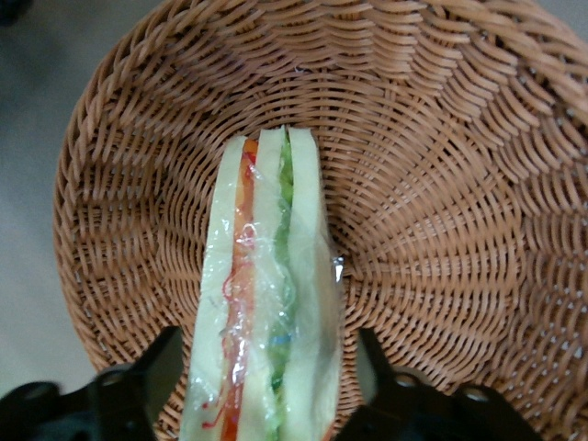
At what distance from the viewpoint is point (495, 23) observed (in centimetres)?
12.3

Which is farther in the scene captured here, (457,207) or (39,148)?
(39,148)

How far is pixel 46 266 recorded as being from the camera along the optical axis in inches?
11.18

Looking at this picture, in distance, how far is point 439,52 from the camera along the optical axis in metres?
0.14

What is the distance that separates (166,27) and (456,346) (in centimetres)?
21.8

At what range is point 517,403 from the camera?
18.2cm

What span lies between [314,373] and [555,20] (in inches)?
5.76

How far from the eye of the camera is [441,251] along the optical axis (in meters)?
0.19

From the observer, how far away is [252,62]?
0.18 metres

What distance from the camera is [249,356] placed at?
123 millimetres

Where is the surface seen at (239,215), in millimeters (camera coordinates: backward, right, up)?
(-153, -25, 4)

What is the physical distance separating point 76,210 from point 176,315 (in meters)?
0.10

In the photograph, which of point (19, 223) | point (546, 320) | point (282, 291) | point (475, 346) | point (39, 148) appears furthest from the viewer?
point (19, 223)

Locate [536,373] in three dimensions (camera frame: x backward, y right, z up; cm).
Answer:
(-17.7, 11.9, -7.4)

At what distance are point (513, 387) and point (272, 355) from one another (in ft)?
0.47

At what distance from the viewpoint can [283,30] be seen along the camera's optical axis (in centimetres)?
16.1

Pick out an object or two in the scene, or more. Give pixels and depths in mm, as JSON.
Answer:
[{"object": "sandwich", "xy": [267, 293], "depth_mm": 134}]

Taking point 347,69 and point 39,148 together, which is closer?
point 347,69
